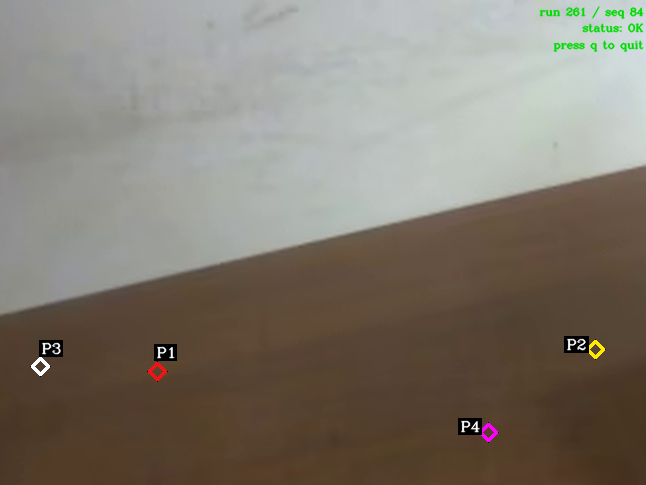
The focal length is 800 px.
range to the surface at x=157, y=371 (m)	0.507
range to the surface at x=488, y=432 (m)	0.370
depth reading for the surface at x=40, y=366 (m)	0.555
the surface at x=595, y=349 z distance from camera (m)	0.406
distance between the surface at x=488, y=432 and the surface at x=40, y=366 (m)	0.324
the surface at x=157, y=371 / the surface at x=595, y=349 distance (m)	0.267
